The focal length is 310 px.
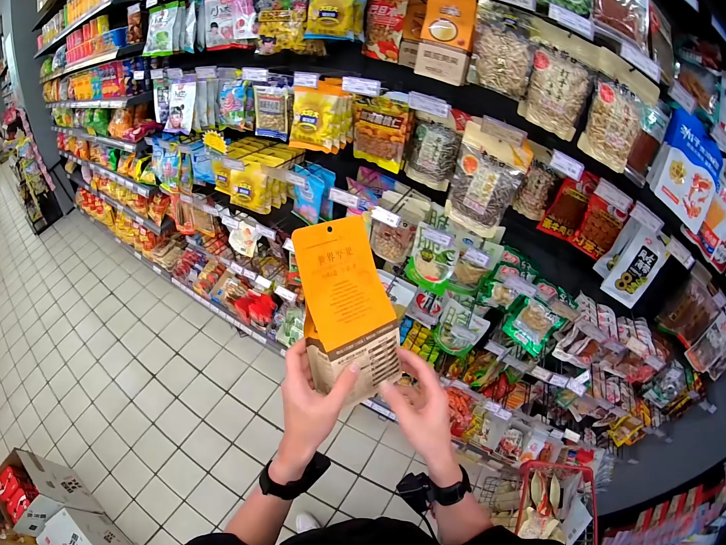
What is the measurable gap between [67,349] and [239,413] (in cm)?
129.8

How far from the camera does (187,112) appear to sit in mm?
891

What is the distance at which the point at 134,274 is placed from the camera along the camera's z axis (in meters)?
1.870

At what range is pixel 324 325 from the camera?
0.355 meters

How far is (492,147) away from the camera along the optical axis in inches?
26.74

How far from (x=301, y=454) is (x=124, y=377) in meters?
1.671

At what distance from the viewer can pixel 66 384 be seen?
3.809ft

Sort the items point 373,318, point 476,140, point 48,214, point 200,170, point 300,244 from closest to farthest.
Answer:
point 300,244 < point 373,318 < point 476,140 < point 200,170 < point 48,214

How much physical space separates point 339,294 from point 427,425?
192mm

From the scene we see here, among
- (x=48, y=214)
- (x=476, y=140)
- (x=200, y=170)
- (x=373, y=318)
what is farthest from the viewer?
(x=48, y=214)

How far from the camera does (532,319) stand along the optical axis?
37.64 inches

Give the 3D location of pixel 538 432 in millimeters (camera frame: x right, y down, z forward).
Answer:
(979, 822, 1324)

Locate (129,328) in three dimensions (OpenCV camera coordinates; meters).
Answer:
(-1.443, 0.355, 1.541)

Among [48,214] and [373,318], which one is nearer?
[373,318]

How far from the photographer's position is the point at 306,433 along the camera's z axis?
0.327 m

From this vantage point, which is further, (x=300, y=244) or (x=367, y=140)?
(x=367, y=140)

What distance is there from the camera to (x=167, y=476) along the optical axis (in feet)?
3.461

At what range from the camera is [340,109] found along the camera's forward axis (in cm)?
80.5

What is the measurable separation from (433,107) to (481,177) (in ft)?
0.708

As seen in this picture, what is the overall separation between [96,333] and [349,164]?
6.139ft

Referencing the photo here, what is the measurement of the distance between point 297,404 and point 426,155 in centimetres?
77.8

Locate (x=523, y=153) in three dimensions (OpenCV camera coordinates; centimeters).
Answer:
(39.2, -27.7, 63.8)

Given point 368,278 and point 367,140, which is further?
point 367,140
